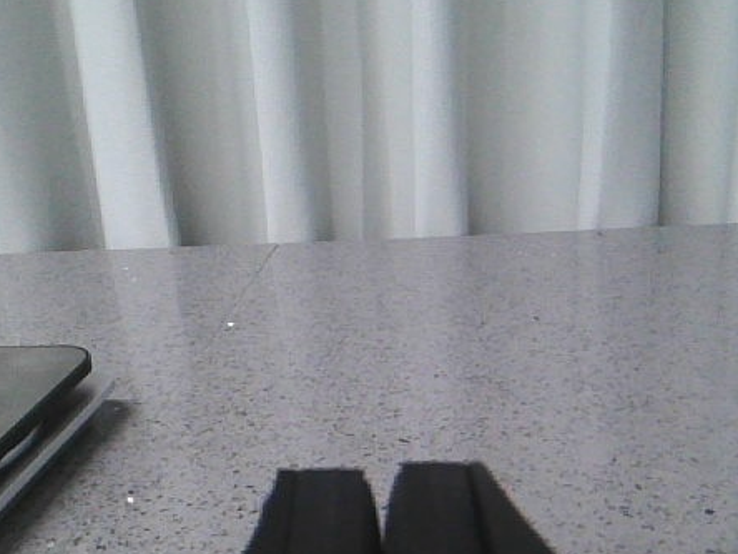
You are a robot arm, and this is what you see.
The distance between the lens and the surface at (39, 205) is 75.4 cm.
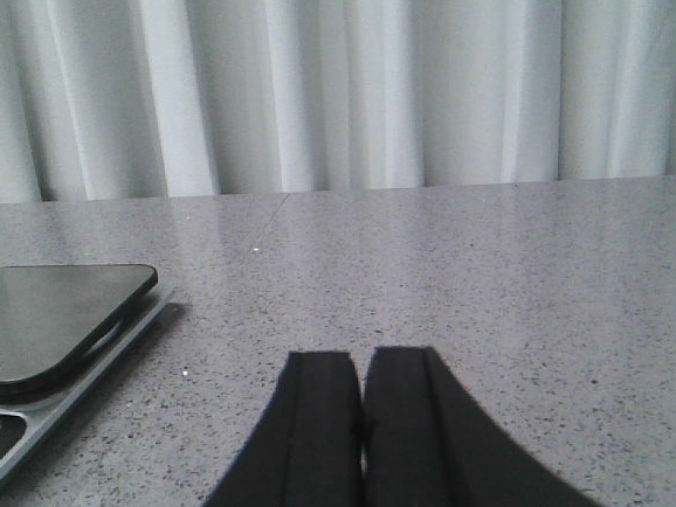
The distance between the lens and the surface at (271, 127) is 72.8 cm.
